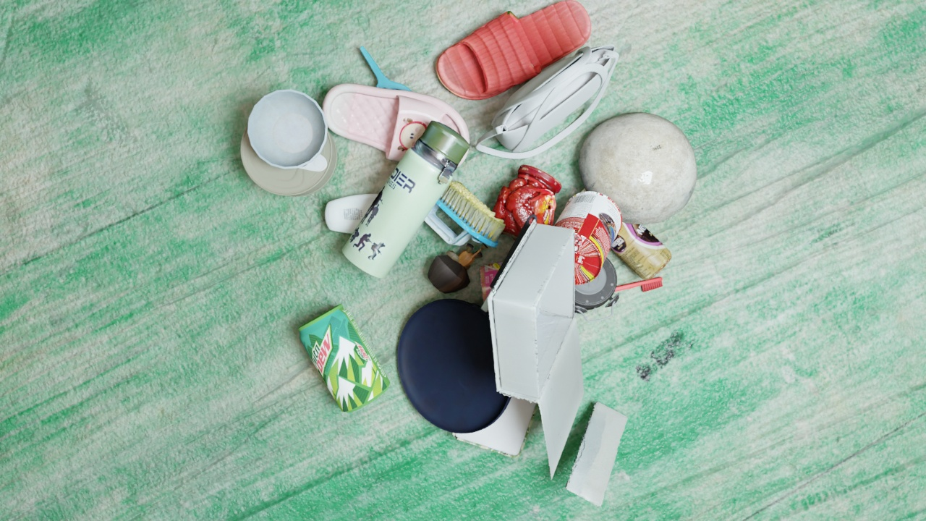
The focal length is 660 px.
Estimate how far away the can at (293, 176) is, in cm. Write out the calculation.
Edge pixels: (240, 153), (337, 159)
Actual span parallel to the image plane: about 14.3 cm
Span in pixels = sqrt((337 - 240)^2 + (159 - 153)^2) = 97 px
Distance = focal length * actual span / span in pixels = 660 * 14.3 / 97 = 97.3 cm
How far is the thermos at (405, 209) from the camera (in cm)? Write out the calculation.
Edge pixels: (453, 129), (360, 269)
Actual span parallel to the image plane: about 23.8 cm
Span in pixels = sqrt((453 - 360)^2 + (269 - 129)^2) = 168 px
Distance = focal length * actual span / span in pixels = 660 * 23.8 / 168 = 93.5 cm
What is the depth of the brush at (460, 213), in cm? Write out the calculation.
Edge pixels: (441, 196), (496, 246)
Actual span parallel to the image plane: about 10.8 cm
Span in pixels = sqrt((496 - 441)^2 + (246 - 196)^2) = 74 px
Distance = focal length * actual span / span in pixels = 660 * 10.8 / 74 = 96.3 cm
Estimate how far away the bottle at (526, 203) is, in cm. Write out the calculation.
Edge pixels: (542, 170), (515, 236)
Actual span parallel to the image plane: about 10.5 cm
Span in pixels = sqrt((542 - 515)^2 + (236 - 170)^2) = 71 px
Distance = focal length * actual span / span in pixels = 660 * 10.5 / 71 = 97.6 cm
